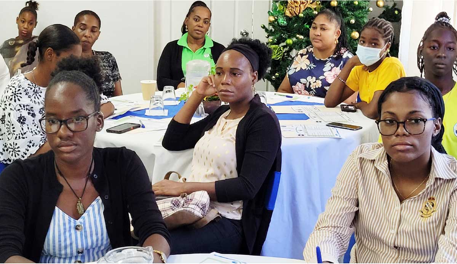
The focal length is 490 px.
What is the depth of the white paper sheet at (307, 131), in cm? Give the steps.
Edge pixels: (281, 131), (337, 131)
Physical size ≈ 32.1 cm
Apparent size = 337 − 281 = 56 px
Depth = focal length × physical size / apparent size = 490 × 32.1 / 56 = 280.9 cm
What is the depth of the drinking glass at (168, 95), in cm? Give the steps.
Edge pixels: (169, 85), (169, 105)
Physical size ≈ 14.3 cm
Apparent size = 105 − 85 = 20 px
Depth = focal length × physical size / apparent size = 490 × 14.3 / 20 = 350.4 cm
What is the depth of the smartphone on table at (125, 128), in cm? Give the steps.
Edge pixels: (108, 132), (136, 123)
Physical size ≈ 16.9 cm
Apparent size = √((136 − 108)² + (132 − 123)²) = 29 px
Depth = focal length × physical size / apparent size = 490 × 16.9 / 29 = 285.6 cm
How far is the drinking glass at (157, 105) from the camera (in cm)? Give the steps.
Edge pixels: (156, 95), (156, 116)
Physical size ≈ 13.7 cm
Apparent size = 116 − 95 = 21 px
Depth = focal length × physical size / apparent size = 490 × 13.7 / 21 = 319.7 cm
